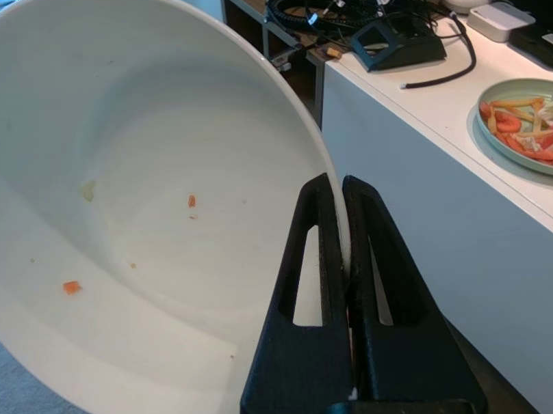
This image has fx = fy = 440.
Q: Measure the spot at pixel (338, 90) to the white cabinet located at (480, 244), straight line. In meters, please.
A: Best guess: 0.321 m.
